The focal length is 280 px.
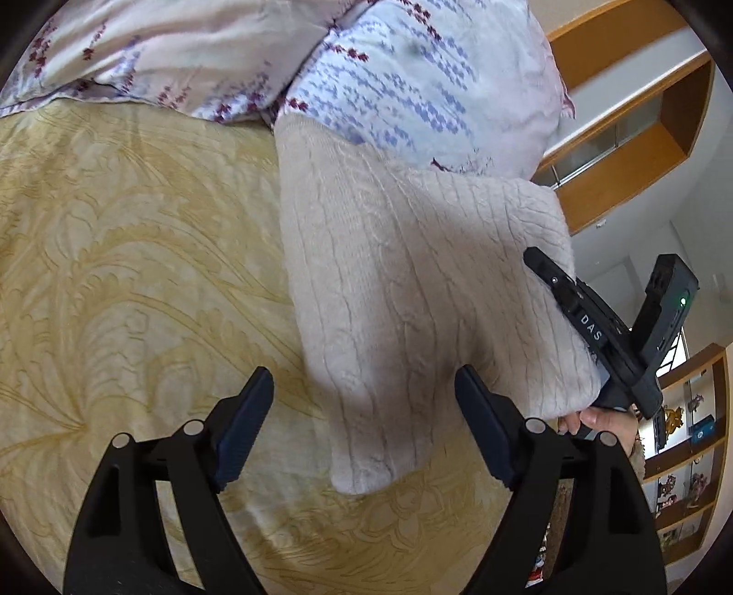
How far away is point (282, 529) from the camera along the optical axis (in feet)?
0.30

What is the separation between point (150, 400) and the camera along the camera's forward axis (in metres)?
0.08

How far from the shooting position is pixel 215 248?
5.30 inches

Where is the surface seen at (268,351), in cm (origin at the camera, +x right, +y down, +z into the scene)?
(-4.8, 2.6, 13.2)

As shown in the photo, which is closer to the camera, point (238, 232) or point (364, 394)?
point (364, 394)

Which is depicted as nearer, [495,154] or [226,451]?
[226,451]

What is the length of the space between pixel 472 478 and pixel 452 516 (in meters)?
0.04

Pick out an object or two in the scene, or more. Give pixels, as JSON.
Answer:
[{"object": "beige cable-knit sweater", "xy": [412, 298]}, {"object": "yellow patterned bedspread", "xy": [115, 275]}]

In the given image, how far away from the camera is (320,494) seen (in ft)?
0.36

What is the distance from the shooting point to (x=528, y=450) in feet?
0.21

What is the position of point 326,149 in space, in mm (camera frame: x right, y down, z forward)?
(-25, -97, 162)

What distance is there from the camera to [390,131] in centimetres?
22.6

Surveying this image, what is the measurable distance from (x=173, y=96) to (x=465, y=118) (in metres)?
0.27

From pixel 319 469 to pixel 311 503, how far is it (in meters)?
0.02

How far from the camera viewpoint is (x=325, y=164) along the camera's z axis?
0.514 ft

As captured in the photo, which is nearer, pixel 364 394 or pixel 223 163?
pixel 364 394

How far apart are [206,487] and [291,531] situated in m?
0.08

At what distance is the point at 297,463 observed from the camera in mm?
113
